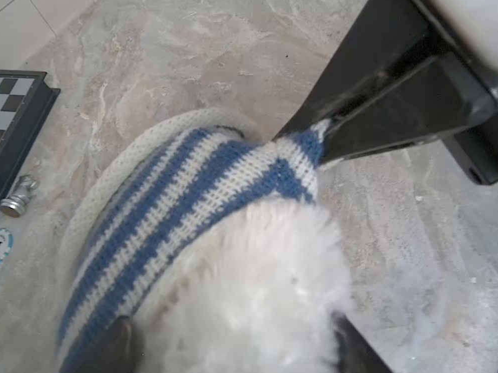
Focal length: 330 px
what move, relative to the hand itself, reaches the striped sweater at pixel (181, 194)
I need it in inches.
left by 0.5 inches, up by 1.0 inches, forward by 1.0 inches

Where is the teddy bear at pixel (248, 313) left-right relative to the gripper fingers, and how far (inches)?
right by 0.2 inches

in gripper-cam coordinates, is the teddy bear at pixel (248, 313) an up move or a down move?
up

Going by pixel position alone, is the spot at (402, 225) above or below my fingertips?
above

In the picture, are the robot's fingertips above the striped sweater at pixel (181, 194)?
no

